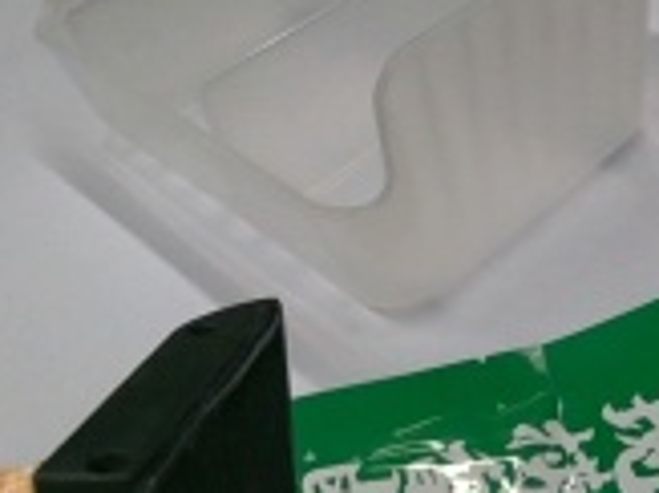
(1) Compute the depth of point (652, 200) in camera coordinates. In cm, please. A rough figure will do.
Solution: 28 centimetres
(2) distance from point (248, 438) to point (652, 200) (cm)? A rough figure will do.
Solution: 23 centimetres
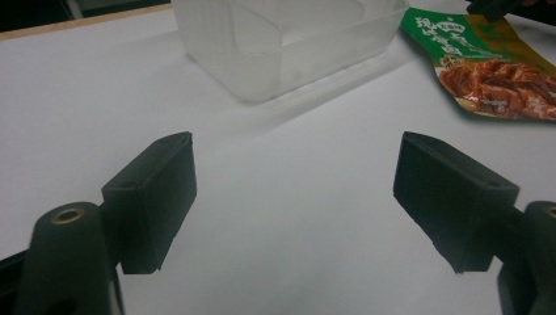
(3) Compute the depth of point (222, 66) in camera coordinates. In cm, please. A rough figure will do.
Solution: 25 centimetres
(4) distance from point (377, 213) to point (168, 113) (cm)? A rough figure will do.
Solution: 18 centimetres
